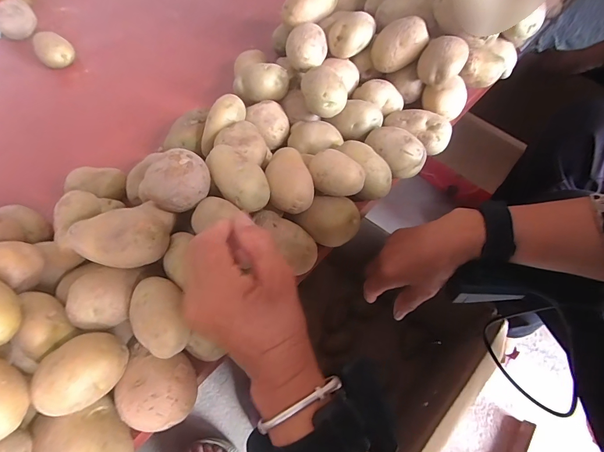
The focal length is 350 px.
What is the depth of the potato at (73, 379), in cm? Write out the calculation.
Opposite edges: (33, 407), (125, 344)
True size ≈ 8.1 cm
Apparent size = √((125 − 33)² + (407 − 344)²) = 112 px
Distance from the camera = focal length × true size ÷ apparent size = 350 × 8.1 ÷ 112 = 25.3 cm
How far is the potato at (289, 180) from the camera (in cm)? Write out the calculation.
Opposite edges: (289, 147), (289, 214)
True size ≈ 6.7 cm
Apparent size = 214 − 147 = 67 px
Distance from the camera = focal length × true size ÷ apparent size = 350 × 6.7 ÷ 67 = 35.0 cm
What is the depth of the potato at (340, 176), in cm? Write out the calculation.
Opposite edges: (309, 171), (364, 171)
True size ≈ 5.6 cm
Apparent size = 364 − 309 = 55 px
Distance from the camera = focal length × true size ÷ apparent size = 350 × 5.6 ÷ 55 = 35.6 cm
